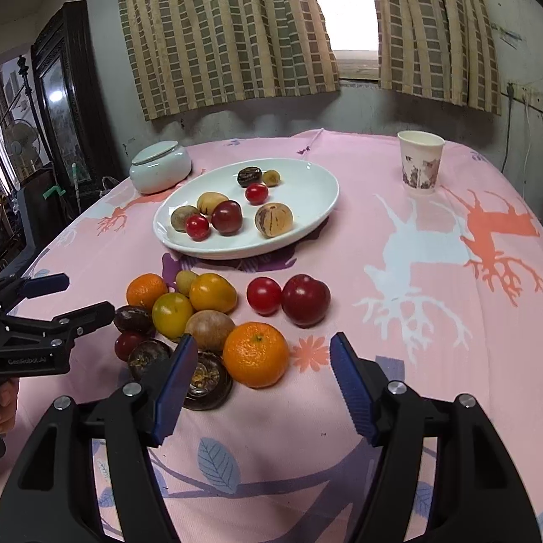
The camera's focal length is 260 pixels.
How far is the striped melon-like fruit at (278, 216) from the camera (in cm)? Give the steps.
True size ≈ 4.2 cm
Opposite edges: (256, 226), (291, 211)
Apparent size = √((291 − 256)² + (226 − 211)²) = 38 px
Distance = focal length × true size ÷ apparent size = 260 × 4.2 ÷ 38 = 28.7 cm
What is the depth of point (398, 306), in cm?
20.3
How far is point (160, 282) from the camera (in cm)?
24.4
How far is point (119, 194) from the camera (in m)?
0.525
